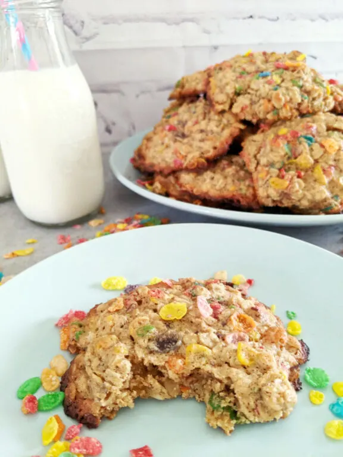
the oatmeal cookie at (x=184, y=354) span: 83 millimeters
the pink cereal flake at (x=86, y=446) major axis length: 10 millimeters
